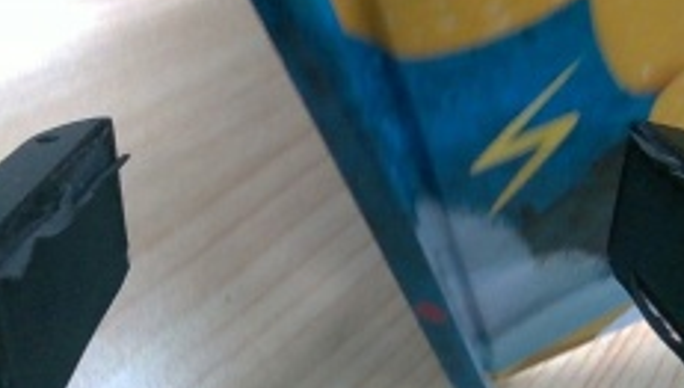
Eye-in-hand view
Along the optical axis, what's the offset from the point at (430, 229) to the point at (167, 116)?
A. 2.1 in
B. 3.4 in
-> B.
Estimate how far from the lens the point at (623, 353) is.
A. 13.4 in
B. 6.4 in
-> B.
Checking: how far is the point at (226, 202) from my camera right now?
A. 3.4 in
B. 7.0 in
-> B.
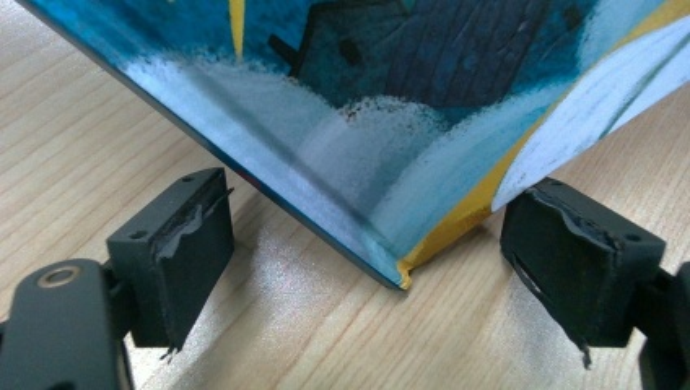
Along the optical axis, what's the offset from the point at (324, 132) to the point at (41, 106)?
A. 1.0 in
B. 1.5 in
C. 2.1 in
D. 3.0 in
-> B.
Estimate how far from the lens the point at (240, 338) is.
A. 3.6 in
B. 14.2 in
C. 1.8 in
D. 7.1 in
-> A.
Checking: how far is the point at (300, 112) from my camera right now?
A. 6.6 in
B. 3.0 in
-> B.
